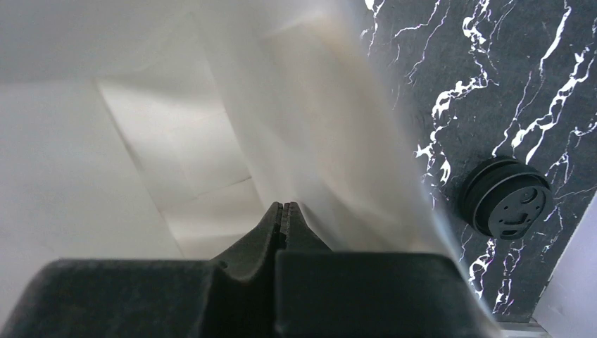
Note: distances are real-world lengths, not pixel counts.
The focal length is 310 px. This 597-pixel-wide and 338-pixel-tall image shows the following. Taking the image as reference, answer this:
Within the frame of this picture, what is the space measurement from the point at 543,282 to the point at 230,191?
17.61 inches

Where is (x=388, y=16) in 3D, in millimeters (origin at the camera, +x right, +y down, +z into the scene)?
(80, -138, 268)

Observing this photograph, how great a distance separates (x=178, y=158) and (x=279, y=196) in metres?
0.102

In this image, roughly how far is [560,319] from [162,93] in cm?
60.3

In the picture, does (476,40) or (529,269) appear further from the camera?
(529,269)

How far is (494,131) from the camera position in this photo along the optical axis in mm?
325

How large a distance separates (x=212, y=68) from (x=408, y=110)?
7.44 inches

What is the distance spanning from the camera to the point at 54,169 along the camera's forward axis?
26.4cm

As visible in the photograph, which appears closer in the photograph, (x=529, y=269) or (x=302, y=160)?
(x=302, y=160)

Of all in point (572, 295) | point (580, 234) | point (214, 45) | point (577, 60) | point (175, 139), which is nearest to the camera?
point (214, 45)

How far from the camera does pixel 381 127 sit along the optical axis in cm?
30.1

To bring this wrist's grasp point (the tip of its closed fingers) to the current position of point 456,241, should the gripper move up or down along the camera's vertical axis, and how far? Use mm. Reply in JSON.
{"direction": "down", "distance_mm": 68}

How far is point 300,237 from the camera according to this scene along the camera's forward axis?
9.7cm

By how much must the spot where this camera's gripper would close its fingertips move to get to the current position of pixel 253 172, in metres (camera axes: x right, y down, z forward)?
(-0.037, -0.017, 0.147)

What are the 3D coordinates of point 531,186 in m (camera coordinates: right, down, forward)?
(0.232, 0.014, 0.301)

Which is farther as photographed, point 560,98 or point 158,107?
point 560,98

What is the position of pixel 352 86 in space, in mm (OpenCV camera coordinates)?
(49, -80, 283)

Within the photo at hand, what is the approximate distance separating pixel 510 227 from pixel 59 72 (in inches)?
17.86

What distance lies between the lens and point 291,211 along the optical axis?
0.128 metres

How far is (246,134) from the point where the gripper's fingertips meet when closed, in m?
0.151

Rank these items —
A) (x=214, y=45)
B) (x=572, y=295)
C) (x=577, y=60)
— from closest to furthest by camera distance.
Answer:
1. (x=214, y=45)
2. (x=577, y=60)
3. (x=572, y=295)

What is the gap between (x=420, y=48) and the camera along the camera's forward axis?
0.282 metres

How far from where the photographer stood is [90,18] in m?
0.235

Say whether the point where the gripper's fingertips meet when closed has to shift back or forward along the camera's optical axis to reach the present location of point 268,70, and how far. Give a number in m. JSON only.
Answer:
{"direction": "forward", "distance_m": 0.115}

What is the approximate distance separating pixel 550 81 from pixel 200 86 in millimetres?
353

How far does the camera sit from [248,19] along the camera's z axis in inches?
9.80

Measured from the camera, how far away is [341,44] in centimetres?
27.0
